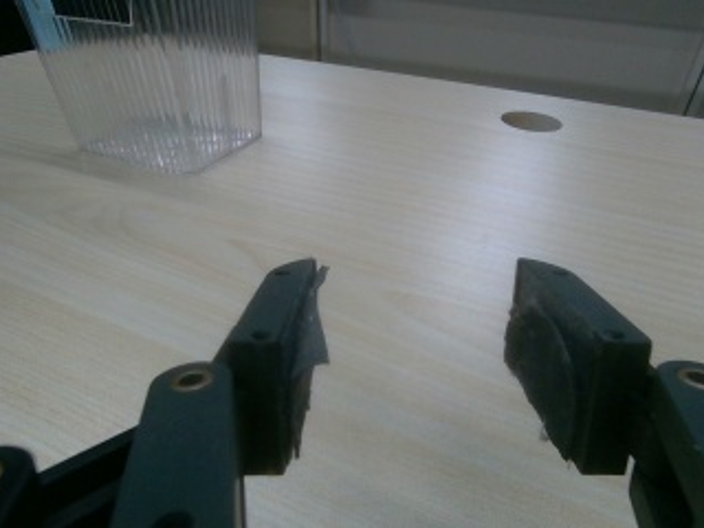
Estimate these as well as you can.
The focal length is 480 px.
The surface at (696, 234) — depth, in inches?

Around 9.7 inches

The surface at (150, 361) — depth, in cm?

Around 17.6 centimetres

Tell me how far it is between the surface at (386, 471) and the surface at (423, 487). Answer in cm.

Around 1.2 centimetres

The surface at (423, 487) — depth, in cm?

Around 13.7 centimetres

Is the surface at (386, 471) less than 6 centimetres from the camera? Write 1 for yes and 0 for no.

0

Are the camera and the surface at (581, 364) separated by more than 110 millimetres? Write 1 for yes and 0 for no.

0

